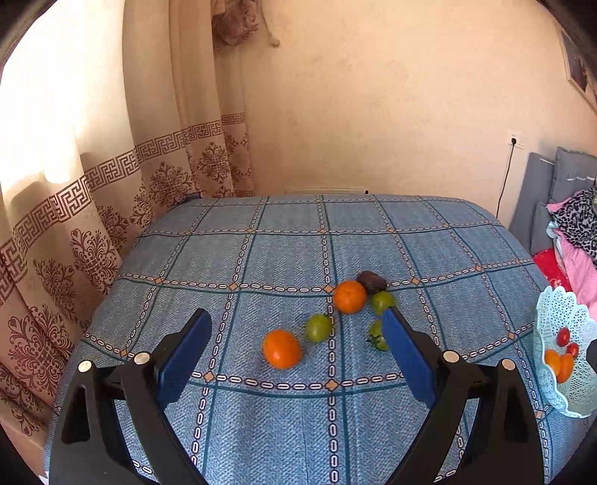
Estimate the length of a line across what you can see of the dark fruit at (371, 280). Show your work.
Physical size ≈ 3.3 cm
Edge pixels: (363, 271), (380, 291)
Size in pixels = sqrt((380 - 363)^2 + (291 - 271)^2) = 26 px
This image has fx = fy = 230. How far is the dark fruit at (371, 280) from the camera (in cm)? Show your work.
Depth = focal length * physical size / size in pixels = 230 * 3.3 / 26 = 29.2 cm
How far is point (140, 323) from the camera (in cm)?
24.5
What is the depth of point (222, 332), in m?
0.243
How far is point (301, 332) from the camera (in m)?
0.249
